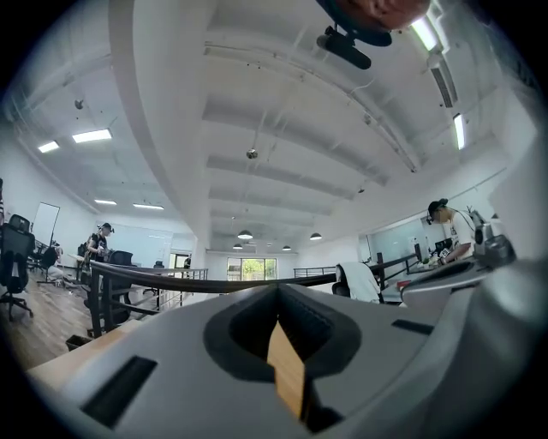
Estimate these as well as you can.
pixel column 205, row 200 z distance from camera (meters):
4.25
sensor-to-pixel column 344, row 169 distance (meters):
3.45
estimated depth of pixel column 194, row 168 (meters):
2.42
